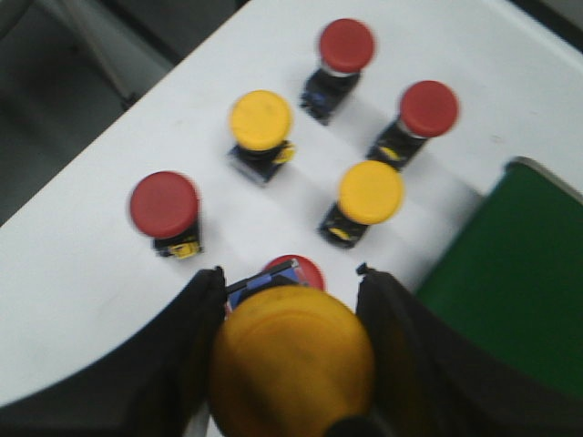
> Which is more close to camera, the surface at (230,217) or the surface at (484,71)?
the surface at (230,217)
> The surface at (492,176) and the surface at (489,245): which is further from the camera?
the surface at (492,176)
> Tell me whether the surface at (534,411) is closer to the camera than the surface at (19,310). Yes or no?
yes
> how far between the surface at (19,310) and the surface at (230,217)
14.9 cm
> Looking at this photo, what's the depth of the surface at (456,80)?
36.7 cm
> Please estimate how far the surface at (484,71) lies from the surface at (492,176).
9.2 cm
